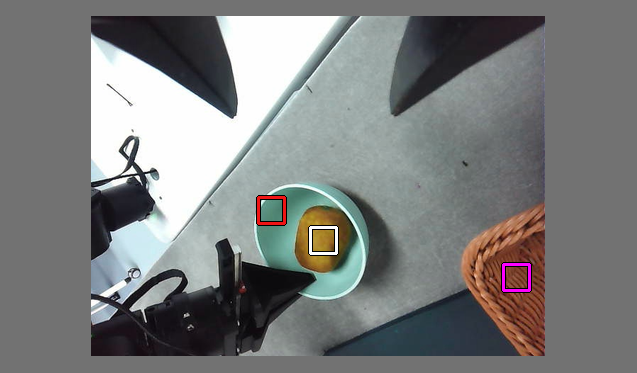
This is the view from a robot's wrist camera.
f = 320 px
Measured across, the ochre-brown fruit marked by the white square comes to 5.4cm.
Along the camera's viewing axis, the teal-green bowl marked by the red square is 33.4cm out.
